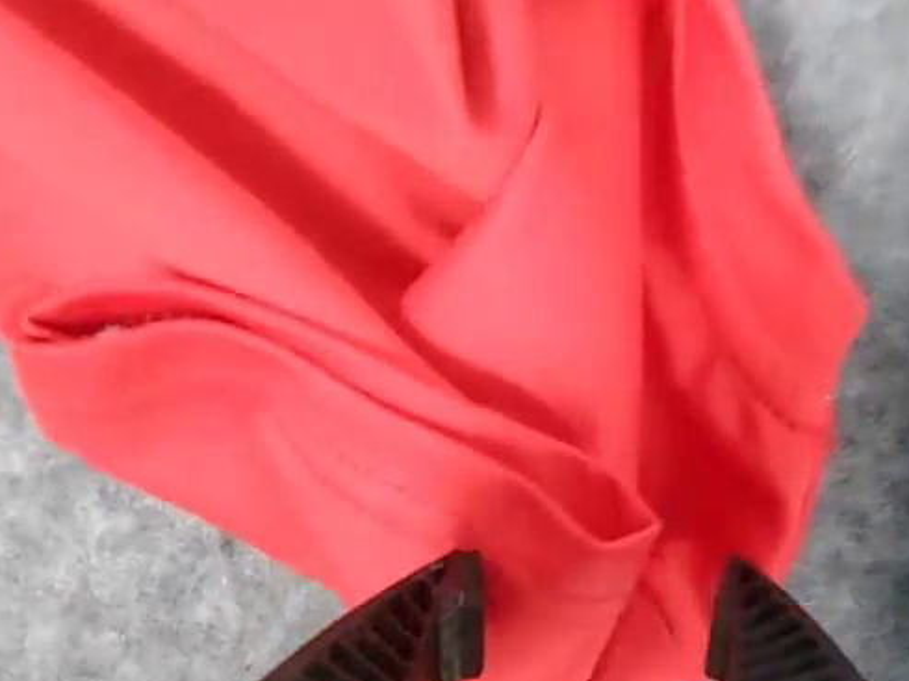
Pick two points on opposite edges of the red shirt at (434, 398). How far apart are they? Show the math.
Actual span ≈ 14.4 cm
Opposite edges: (28, 398), (830, 398)
Apparent span = 830 - 28 = 802 px
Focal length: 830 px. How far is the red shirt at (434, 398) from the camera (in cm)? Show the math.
Depth = focal length × actual span / apparent span = 830 × 14.4 / 802 = 14.9 cm
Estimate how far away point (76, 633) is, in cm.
17.2
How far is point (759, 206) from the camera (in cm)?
14.6
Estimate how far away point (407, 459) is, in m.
0.15
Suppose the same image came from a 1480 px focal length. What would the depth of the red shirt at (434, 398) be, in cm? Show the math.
Depth = focal length × actual span / apparent span = 1480 × 14.4 / 802 = 26.6 cm
